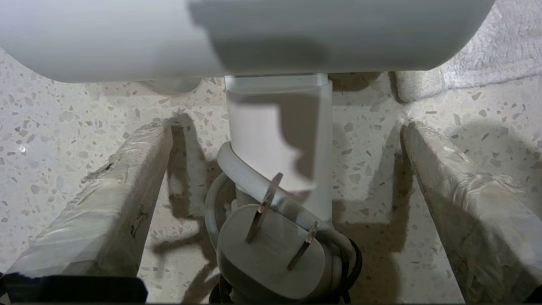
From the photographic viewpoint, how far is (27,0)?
80 millimetres

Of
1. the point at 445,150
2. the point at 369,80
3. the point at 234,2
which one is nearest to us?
the point at 234,2

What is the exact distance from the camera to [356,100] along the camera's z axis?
0.142m

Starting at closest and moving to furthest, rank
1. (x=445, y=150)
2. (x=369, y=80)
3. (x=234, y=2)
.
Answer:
1. (x=234, y=2)
2. (x=445, y=150)
3. (x=369, y=80)

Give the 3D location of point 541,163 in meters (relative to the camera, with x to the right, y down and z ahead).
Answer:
(0.125, 0.005, 0.144)

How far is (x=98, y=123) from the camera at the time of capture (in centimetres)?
15.4

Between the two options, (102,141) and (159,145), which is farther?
(102,141)

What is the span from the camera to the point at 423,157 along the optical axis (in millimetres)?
118

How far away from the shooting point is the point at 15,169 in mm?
163

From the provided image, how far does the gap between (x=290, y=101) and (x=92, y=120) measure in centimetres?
10.9

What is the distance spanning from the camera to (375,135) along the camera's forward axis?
146 millimetres

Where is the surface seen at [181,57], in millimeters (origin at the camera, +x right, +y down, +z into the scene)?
(-27, -29, 94)

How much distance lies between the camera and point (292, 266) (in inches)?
3.96

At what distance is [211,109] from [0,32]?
0.081 m

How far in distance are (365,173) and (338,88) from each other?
4.3 cm

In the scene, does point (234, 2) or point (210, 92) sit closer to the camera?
point (234, 2)

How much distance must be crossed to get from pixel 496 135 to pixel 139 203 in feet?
0.505

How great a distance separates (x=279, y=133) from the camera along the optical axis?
10.9 centimetres

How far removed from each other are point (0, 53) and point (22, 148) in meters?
0.049

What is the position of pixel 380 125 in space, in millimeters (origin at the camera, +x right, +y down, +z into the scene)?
(51, -12, 145)

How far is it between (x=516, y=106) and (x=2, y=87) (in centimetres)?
24.9

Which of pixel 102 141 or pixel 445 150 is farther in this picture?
pixel 102 141

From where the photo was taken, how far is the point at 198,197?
0.521 ft
